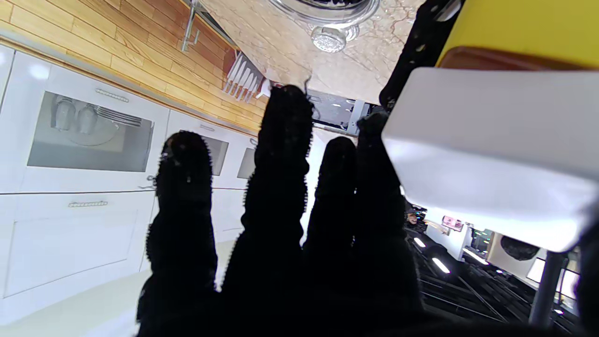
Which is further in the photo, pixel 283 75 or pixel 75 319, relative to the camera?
pixel 283 75

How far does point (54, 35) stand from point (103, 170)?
24.5 centimetres

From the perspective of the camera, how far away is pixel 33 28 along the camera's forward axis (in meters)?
0.371

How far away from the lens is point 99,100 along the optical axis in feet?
1.582

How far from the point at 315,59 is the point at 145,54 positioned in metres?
0.391

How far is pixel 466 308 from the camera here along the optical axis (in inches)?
179.71

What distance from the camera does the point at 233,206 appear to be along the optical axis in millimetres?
999

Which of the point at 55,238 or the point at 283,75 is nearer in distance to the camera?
the point at 55,238

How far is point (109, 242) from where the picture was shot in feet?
1.821

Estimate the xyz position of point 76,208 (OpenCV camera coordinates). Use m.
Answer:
(-0.422, 0.077, 0.478)

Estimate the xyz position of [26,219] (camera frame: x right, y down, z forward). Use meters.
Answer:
(-0.446, 0.086, 0.410)

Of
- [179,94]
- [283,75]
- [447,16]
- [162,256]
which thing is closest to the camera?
[162,256]

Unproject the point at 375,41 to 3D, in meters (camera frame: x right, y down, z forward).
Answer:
(0.146, -0.241, 0.488)

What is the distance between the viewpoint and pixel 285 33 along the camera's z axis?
1.820 ft

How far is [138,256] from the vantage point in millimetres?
632

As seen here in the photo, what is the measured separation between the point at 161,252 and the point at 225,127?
0.821 meters

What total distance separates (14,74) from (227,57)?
53.7 cm

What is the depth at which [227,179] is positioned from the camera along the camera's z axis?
0.933 meters

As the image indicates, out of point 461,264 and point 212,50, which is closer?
point 212,50

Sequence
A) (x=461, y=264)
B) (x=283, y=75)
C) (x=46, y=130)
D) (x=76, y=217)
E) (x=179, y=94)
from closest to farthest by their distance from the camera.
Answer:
1. (x=46, y=130)
2. (x=76, y=217)
3. (x=179, y=94)
4. (x=283, y=75)
5. (x=461, y=264)

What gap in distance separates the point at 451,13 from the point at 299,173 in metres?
0.138

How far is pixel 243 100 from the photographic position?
929 mm

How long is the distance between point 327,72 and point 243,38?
9.53 inches
